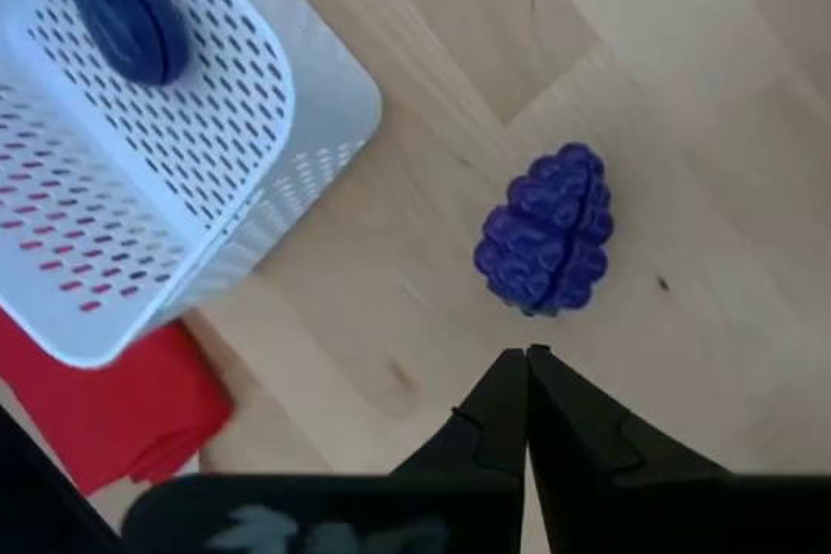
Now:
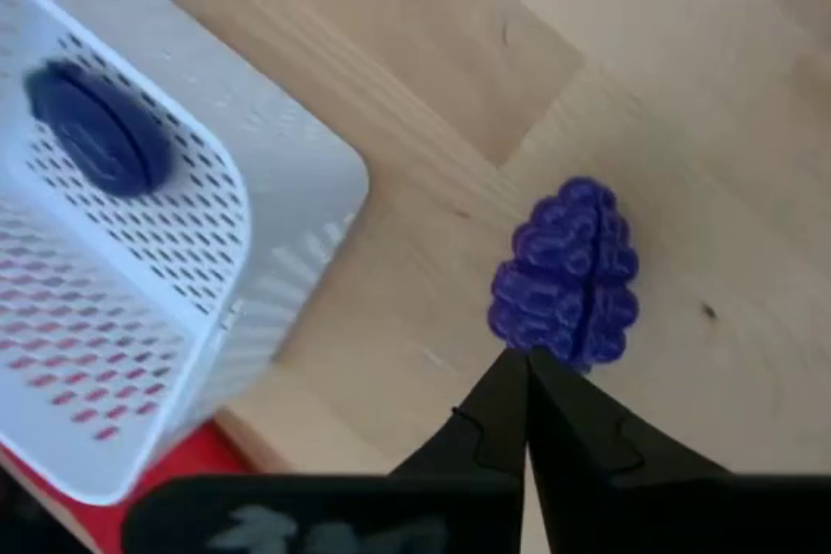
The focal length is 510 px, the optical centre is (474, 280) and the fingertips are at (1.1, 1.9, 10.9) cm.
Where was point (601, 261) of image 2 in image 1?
[584, 218]
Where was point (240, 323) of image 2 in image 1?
[251, 217]
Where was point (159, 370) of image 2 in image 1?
[144, 259]
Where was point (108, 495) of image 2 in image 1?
[91, 359]
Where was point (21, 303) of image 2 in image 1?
[12, 167]
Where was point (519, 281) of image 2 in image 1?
[510, 224]
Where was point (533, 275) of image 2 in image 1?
[524, 220]
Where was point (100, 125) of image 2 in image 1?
[127, 5]
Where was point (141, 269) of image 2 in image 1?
[134, 159]
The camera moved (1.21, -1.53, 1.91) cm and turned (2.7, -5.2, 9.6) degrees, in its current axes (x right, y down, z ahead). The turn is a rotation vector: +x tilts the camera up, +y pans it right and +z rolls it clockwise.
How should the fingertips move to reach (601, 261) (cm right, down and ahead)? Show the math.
Match in image 1: (584, 218)
Lens distortion: small
Without the rotation = (584, 218) rotated by (-2.7, 5.2, -9.6) degrees = (622, 219)
Disparity in y = 219 - 261 = -42 px
Pixels from centre = 219 - 280 = -61 px
Depth = (focal length × move down - pixels from centre × move ahead) / disparity = (510 × (-1.53) - (-61) × 1.91) / (-42) = (-780.3 - (-116.51)) / (-42) = -663.79 / (-42) = 15.8 cm
Right of the camera = (x - centre x) × depth / focal length = (601 - 474) × 15.8 / 510 = 3.9 cm
Down from the camera = (y - centre y) × depth / focal length = (261 - 280) × 15.8 / 510 = -0.6 cm
From the fingertips = (right, down, depth) - fingertips = (3.9, -0.6, 15.8) - (1.1, 1.9, 10.9) = (2.8, -2.5, 4.9) cm
Would closing now pinch that exact spot? no
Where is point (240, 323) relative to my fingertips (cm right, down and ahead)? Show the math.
Match in image 1: (251, 217)
Lens distortion: small
Without the rotation = (251, 217) rotated by (-2.7, 5.2, -9.6) degrees = (300, 276)
Disparity in x = 300 - 240 = 60 px
Pixels from centre = 300 - 474 = -174 px
Depth = (focal length × move right - pixels from centre × move ahead) / disparity = (510 × 1.21 - (-174) × 1.91) / 60 = (617.1 - (-332.34)) / 60 = 949.44 / 60 = 15.8 cm
Right of the camera = (x - centre x) × depth / focal length = (240 - 474) × 15.8 / 510 = -7.2 cm
Down from the camera = (y - centre y) × depth / focal length = (323 - 280) × 15.8 / 510 = 1.3 cm
From the fingertips = (right, down, depth) - fingertips = (-7.2, 1.3, 15.8) - (1.1, 1.9, 10.9) = (-8.3, -0.6, 4.9) cm
Would closing now pinch that exact spot? no
